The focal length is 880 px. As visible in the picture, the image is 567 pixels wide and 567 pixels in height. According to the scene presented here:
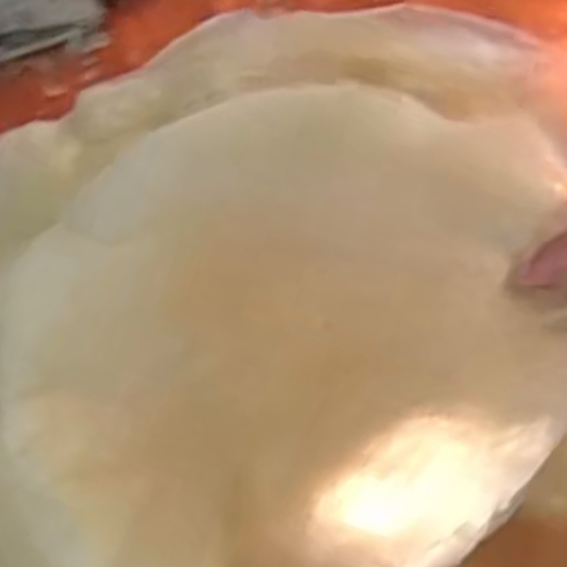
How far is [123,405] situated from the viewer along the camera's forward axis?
562 millimetres

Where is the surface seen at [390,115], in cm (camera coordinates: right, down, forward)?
(7.5, -11.7, 61.4)

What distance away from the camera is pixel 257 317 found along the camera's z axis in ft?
1.874

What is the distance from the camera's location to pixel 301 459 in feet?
1.665

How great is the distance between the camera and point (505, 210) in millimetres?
551

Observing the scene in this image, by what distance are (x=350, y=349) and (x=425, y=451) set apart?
0.088 meters

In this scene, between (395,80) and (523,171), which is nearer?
(523,171)

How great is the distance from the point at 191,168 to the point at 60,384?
0.172 m

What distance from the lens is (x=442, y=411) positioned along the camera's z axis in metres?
0.486

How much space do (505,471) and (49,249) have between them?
1.126ft

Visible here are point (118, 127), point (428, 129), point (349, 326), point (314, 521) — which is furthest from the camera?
point (118, 127)

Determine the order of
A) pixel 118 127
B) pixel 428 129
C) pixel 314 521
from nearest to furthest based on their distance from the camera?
pixel 314 521 < pixel 428 129 < pixel 118 127

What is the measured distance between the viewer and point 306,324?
22.07 inches

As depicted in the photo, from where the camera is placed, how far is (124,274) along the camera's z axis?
60.1 cm

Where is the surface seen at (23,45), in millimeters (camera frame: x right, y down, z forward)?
(-217, -200, 775)

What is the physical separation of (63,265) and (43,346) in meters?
0.059

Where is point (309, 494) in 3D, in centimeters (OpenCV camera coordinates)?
(1.5, 11.9, 49.4)

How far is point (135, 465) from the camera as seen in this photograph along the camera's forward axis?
54.1 cm

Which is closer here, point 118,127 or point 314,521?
point 314,521

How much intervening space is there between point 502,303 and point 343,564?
0.175 metres

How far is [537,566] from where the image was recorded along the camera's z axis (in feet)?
1.713

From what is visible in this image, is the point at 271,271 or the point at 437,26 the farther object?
the point at 437,26

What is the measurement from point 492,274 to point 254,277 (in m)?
0.157
